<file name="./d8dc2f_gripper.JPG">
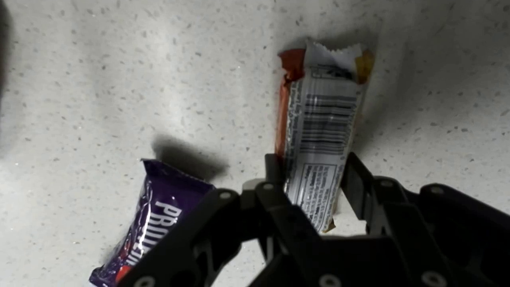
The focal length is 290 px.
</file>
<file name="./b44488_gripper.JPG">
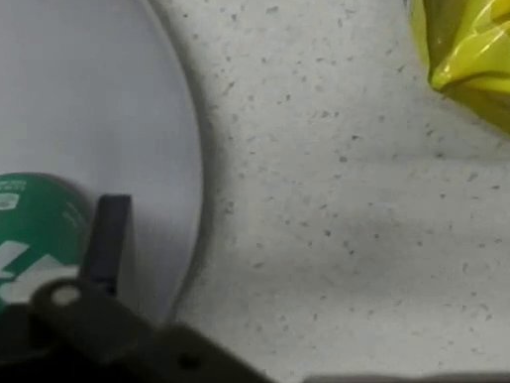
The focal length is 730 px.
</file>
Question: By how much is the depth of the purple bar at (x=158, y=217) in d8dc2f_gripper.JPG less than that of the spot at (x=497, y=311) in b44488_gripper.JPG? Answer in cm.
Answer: 16.4 centimeters

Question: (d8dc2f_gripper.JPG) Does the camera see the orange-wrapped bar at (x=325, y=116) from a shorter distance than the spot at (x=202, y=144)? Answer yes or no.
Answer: yes

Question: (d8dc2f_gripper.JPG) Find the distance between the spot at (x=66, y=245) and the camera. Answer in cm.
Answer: 23.1 centimeters

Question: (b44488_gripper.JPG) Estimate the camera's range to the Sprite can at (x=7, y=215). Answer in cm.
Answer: 24.0 centimeters

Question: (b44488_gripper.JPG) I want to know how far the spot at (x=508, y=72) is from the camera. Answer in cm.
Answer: 26.2 centimeters

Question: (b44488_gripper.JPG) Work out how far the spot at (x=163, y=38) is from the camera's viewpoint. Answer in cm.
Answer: 25.9 centimeters

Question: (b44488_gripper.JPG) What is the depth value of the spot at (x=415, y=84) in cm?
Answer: 29.1 centimeters

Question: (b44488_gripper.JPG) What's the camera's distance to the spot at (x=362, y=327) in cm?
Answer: 33.5 centimeters

